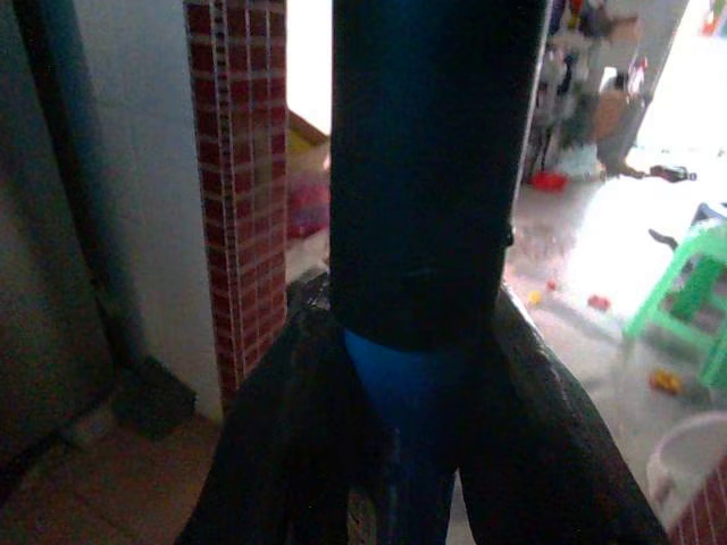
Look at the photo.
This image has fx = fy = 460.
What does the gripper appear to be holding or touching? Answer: A dark, rounded object with a blue lower part
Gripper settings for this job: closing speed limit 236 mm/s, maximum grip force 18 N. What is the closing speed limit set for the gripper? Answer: 236 mm/s
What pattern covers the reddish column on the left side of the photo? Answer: It is covered in a grid of small dark red tiles with pale lines between them.
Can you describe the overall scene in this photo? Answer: A dark, rounded object with a blue lower part fills the middle of the view, with black shapes like gripper fingers on either side of it. Behind it is a tiled corner on the left and a bright, cluttered room on the right, with a green plastic stool and small colorful items scattered on the floor.
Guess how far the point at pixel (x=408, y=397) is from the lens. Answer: About 2.6 inches.
